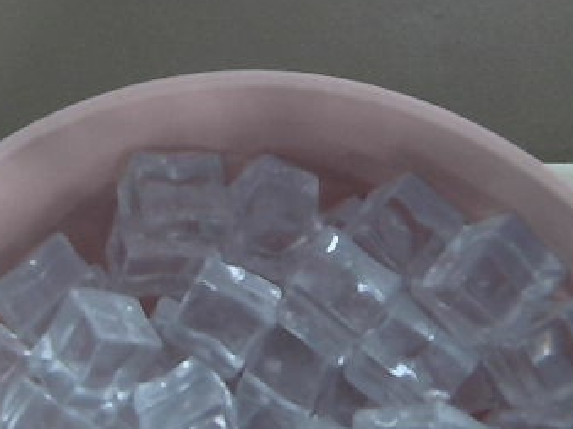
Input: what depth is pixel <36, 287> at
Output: ~20.2 centimetres.
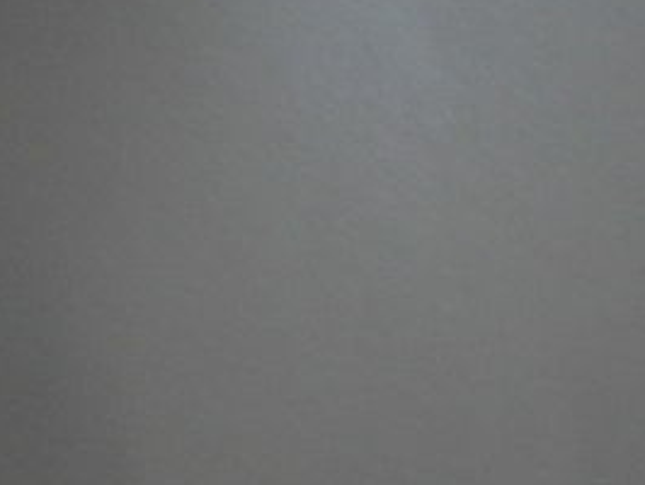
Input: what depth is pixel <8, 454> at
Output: ~27.7 centimetres.
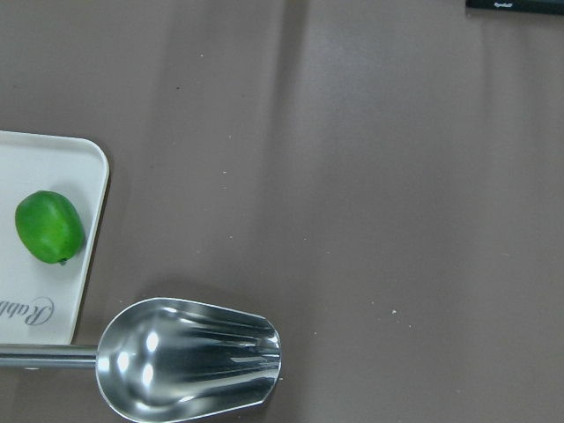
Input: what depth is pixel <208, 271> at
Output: ~37.9 centimetres.
